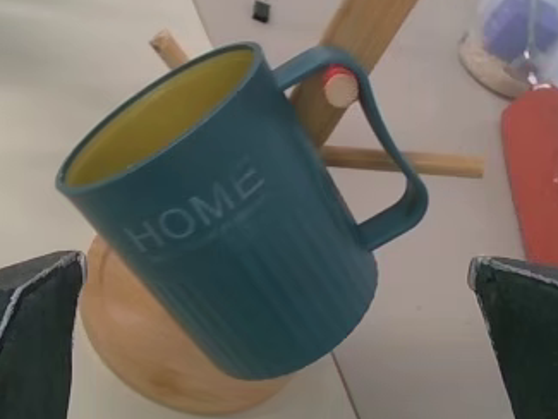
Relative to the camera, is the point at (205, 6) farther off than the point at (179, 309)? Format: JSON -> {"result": true}
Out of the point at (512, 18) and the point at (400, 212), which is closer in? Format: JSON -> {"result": "point at (400, 212)"}
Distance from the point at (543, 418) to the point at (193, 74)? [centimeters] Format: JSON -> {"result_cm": 18.2}
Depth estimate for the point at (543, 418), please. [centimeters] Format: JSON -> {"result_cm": 8.7}
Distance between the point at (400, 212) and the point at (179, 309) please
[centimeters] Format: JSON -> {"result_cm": 8.7}
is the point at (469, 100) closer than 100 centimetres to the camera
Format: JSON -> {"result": true}
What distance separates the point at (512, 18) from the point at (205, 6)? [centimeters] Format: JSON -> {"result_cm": 28.1}
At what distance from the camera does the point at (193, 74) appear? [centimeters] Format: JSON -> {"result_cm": 24.0}
